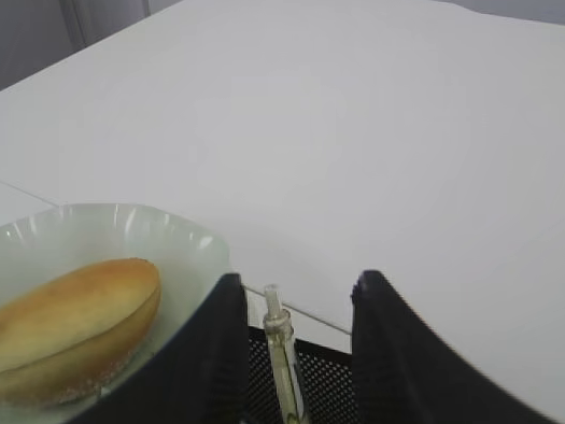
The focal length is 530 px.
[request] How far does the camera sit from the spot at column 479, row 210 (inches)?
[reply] I'd say 17.3 inches.
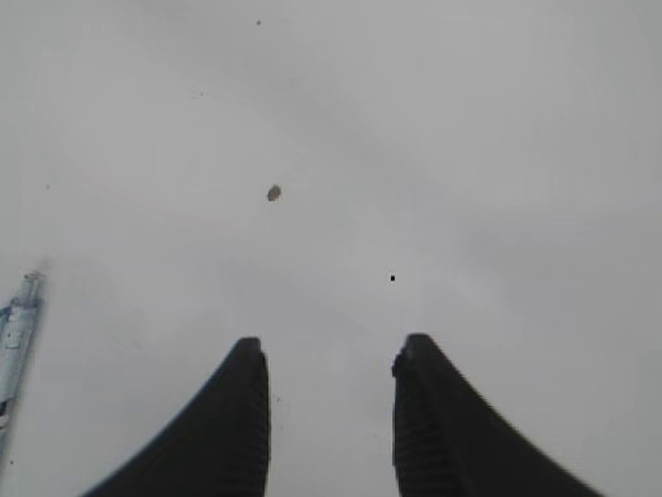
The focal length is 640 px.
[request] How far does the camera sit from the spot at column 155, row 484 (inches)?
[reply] I'd say 2.9 inches.
